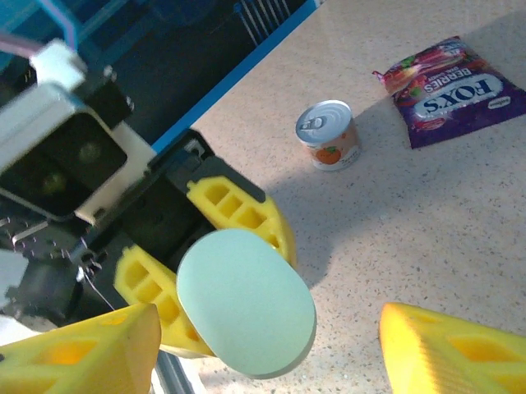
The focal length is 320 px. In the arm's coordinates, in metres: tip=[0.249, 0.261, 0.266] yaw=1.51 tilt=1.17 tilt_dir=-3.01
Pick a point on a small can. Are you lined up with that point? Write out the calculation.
Small can: pixel (329, 135)
Spot straight below the gripper: (295, 337)
Gap right in the image ≈ 0.001 m
Gap up in the image ≈ 0.278 m
Image right, in the arm's axes = (cos(yaw), sin(yaw)) = (cos(1.51), sin(1.51)) = (0.061, 0.998)
Image up, in the arm's axes = (-sin(yaw), cos(yaw)) = (-0.998, 0.061)
Move = gap right * image right + gap up * image up = 0.001 * (0.061, 0.998) + 0.278 * (-0.998, 0.061) = (-0.277, 0.018) m
Target = tip + move = (0.249, 0.261) + (-0.277, 0.018) = (-0.028, 0.279) m
Distance to move = sqrt((-0.277)^2 + 0.018^2) = 0.278 m
Lined up (within 0.02 m)? 0.278 >= 0.02, so no
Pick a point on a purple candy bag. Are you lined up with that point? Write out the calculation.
Purple candy bag: pixel (452, 90)
Spot straight below the gripper: (295, 337)
Gap right in the image ≈ 0.152 m
Gap up in the image ≈ 0.310 m
Image right, in the arm's axes = (cos(yaw), sin(yaw)) = (cos(1.51), sin(1.51)) = (0.061, 0.998)
Image up, in the arm's axes = (-sin(yaw), cos(yaw)) = (-0.998, 0.061)
Move = gap right * image right + gap up * image up = 0.152 * (0.061, 0.998) + 0.310 * (-0.998, 0.061) = (-0.300, 0.171) m
Target = tip + move = (0.249, 0.261) + (-0.300, 0.171) = (-0.051, 0.432) m
Distance to move = sqrt((-0.300)^2 + 0.171^2) = 0.345 m
Lined up (within 0.02 m)? 0.345 >= 0.02, so no
